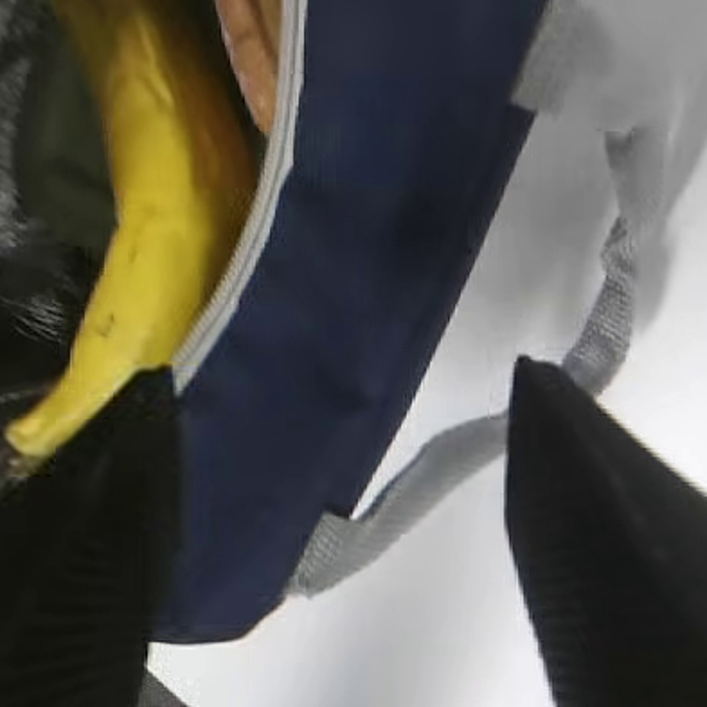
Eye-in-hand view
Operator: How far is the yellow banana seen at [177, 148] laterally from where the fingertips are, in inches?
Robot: 1.6 inches to the left.
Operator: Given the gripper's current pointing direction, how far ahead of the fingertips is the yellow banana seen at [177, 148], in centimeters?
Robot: 13.1 centimeters.
